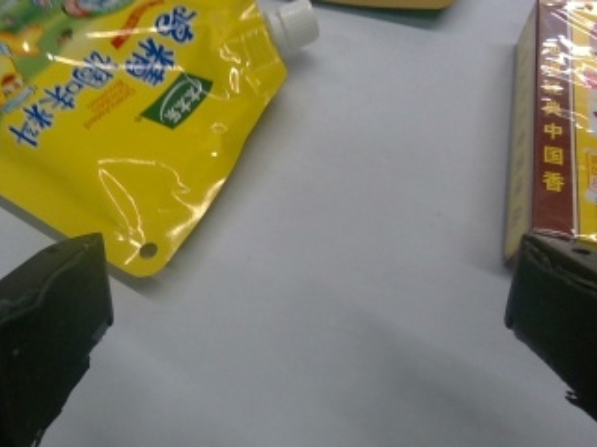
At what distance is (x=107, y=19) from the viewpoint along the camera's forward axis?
20.0cm

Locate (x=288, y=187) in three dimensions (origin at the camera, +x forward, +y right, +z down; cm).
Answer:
(17.4, -0.5, -1.6)

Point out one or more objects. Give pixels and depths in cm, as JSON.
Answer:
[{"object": "yellow spouted pouch", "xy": [101, 103], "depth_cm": 17.6}]

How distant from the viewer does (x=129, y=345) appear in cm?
14.3

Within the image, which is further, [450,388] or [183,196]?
[183,196]

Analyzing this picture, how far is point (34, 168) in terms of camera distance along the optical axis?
16.2cm

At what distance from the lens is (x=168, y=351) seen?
141 millimetres

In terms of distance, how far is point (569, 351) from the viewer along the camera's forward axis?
7.4 cm

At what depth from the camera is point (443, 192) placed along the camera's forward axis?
0.552ft

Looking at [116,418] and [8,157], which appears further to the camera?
[8,157]

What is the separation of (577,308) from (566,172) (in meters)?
0.087

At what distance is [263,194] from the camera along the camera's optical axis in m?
0.173

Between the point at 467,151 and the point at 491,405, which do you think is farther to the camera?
the point at 467,151

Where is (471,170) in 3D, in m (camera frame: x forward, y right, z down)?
(0.173, 0.071, -0.022)

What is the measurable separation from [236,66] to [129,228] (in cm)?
9.1

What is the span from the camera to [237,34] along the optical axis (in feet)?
0.624

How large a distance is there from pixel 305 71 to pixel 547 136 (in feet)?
0.374

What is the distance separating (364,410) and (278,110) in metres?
0.136
